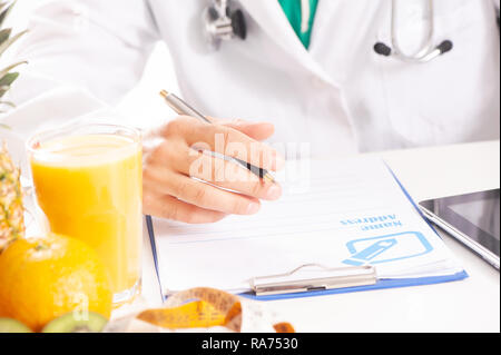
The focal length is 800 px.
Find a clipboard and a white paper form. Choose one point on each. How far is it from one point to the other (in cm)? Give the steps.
Clipboard: pixel (322, 275), depth ≈ 58.7 cm
White paper form: pixel (307, 230), depth ≈ 65.9 cm
Offset in the image plane ≈ 2.8 cm
Depth offset = 65.9 - 58.7 = 7.2 cm
Total distance = √(offset in the image plane² + depth offset²) = √(2.8² + 7.2²) = 7.7 cm
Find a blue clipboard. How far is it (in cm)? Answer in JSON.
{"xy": [342, 289], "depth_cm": 58.0}
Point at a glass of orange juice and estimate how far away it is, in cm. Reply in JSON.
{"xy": [95, 194], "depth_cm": 55.1}
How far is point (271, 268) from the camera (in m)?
0.605
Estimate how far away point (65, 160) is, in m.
0.542
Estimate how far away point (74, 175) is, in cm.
54.2
